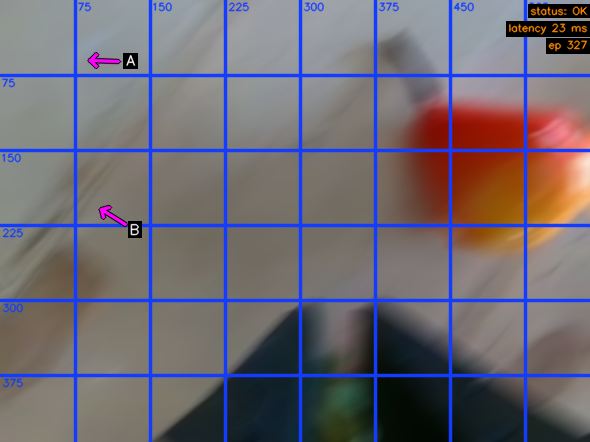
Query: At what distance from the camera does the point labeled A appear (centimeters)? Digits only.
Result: 10.8
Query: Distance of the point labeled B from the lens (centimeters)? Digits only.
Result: 11.2
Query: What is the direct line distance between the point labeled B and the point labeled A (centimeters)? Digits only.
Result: 2.8
